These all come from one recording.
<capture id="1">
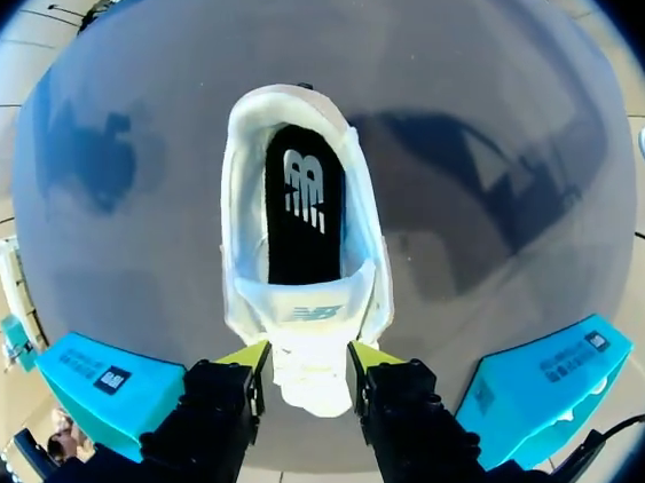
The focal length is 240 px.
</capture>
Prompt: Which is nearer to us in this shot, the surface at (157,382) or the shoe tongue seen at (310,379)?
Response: Looks like the shoe tongue seen at (310,379).

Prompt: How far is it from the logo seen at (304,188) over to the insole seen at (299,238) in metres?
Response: Roughly 0.037 m in a straight line.

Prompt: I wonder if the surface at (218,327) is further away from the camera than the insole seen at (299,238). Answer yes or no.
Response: Yes.

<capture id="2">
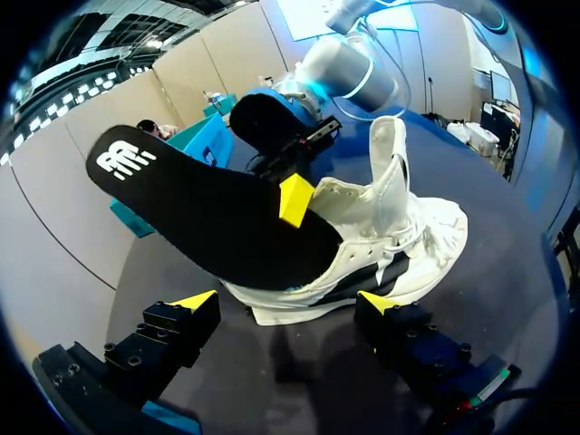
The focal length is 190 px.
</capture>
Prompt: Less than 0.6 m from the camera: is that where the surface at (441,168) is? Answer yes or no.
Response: Yes.

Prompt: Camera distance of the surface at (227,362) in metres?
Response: It's about 0.180 m away.

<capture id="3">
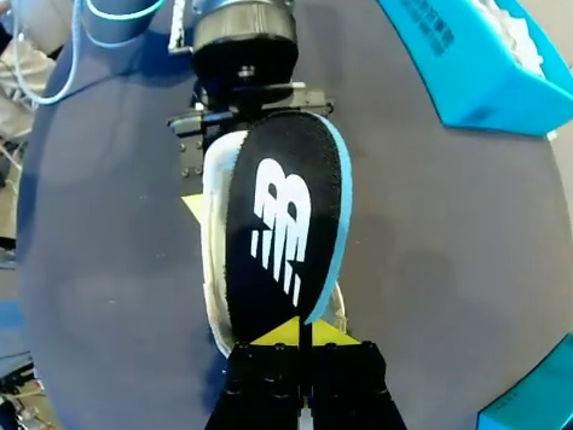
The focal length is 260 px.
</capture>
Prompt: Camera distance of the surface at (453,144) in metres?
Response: Its depth is about 0.267 m.

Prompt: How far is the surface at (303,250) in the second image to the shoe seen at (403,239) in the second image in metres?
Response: Approximately 0.081 m.

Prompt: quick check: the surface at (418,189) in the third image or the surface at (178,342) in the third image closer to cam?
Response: That would be the surface at (178,342) in the third image.

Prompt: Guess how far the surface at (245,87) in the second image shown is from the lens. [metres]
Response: Estimated at 1.772 m.

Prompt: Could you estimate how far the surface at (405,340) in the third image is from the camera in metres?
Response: I'd say 0.221 m.

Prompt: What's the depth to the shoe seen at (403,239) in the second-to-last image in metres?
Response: Estimated at 0.127 m.

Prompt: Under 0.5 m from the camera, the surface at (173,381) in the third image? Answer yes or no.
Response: Yes.

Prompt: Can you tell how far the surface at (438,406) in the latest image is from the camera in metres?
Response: It's roughly 0.203 m from the lens.

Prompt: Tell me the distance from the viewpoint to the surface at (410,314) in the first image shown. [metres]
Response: Looks like 0.233 m.

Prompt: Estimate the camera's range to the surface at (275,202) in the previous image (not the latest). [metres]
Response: 0.152 m.

